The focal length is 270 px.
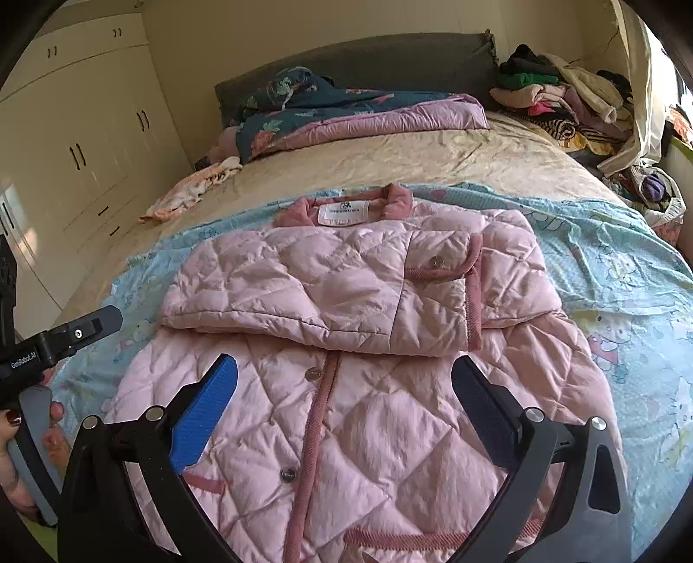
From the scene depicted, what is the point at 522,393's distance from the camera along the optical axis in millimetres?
163

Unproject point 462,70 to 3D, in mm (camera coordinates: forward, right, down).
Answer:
(1204, 778, -1412)

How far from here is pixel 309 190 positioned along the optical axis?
2.114 feet

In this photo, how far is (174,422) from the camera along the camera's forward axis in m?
0.061

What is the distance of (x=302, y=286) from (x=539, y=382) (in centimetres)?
24.2

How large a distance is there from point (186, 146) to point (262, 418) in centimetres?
292.7

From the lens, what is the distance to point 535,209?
13.95 inches

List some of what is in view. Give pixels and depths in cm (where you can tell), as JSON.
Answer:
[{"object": "headboard", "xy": [368, 56], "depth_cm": 130.0}, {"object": "wardrobe doors", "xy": [87, 143]}]

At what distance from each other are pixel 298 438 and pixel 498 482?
6.13 inches

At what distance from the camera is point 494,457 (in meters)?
0.061

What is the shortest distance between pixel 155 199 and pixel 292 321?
252.0cm

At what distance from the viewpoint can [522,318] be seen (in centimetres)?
21.0

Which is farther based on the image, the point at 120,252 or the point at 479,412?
the point at 120,252

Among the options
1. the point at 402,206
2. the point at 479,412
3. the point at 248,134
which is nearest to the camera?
the point at 479,412

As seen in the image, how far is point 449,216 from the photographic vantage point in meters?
0.326

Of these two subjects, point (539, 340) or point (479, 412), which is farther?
point (539, 340)

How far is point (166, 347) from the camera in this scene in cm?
28.8

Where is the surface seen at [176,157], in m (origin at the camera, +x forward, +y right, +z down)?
(2.094, -1.724, -1.291)
